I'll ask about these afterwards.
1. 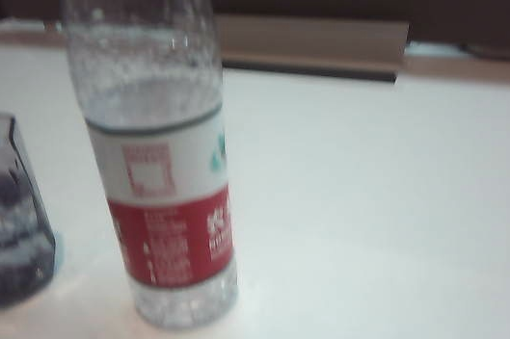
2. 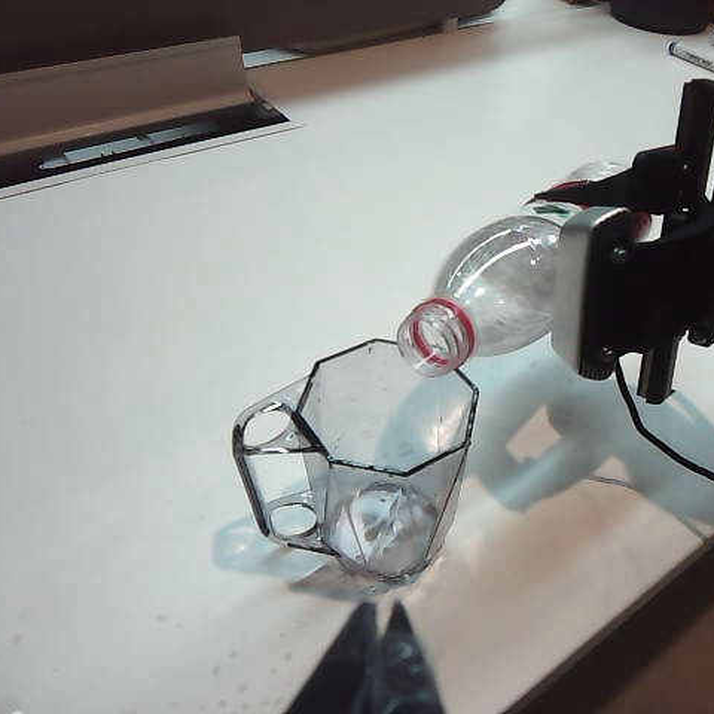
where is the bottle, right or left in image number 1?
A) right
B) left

B

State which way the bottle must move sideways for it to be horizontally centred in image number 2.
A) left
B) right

A

